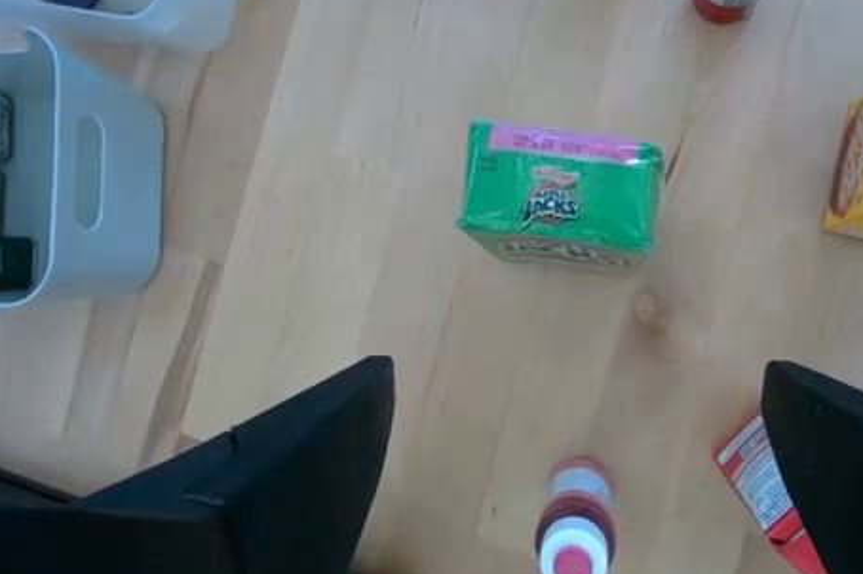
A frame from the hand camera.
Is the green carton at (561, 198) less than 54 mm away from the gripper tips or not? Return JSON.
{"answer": false}
